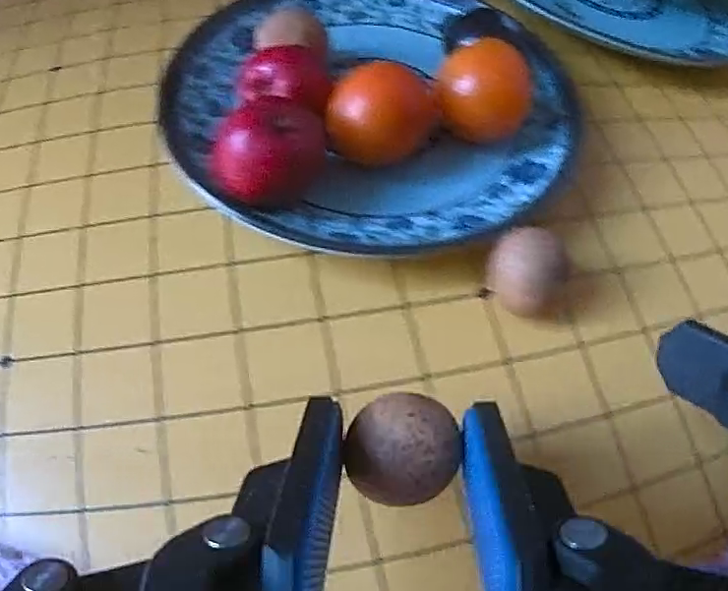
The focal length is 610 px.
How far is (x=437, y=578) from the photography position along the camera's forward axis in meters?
0.132

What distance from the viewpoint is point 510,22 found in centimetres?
22.2

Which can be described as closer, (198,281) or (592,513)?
(592,513)

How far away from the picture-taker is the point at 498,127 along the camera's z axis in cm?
18.4

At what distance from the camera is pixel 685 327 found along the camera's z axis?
0.126 m

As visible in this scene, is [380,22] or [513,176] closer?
[513,176]

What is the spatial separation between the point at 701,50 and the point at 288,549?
11.22 inches

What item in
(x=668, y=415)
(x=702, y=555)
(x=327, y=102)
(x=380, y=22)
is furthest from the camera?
(x=380, y=22)

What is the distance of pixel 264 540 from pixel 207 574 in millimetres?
11

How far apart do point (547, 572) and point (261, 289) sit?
118 mm

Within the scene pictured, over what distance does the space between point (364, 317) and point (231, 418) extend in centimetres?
4.6

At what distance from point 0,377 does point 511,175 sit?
171 mm

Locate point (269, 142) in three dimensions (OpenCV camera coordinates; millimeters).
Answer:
(-26, -41, 156)

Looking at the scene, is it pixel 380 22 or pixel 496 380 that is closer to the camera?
pixel 496 380

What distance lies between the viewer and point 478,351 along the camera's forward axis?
0.538ft

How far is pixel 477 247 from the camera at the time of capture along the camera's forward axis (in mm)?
182

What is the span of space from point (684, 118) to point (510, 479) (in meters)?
0.205

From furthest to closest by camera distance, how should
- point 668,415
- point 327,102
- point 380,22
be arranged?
point 380,22, point 327,102, point 668,415

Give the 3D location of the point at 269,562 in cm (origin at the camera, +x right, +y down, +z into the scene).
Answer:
(-1.3, 3.7, 7.6)

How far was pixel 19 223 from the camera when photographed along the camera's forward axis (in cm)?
17.7

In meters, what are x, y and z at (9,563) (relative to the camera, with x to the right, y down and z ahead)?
(-0.084, 0.064, 0.115)

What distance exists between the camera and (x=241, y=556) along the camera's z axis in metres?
0.076

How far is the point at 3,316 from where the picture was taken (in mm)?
159
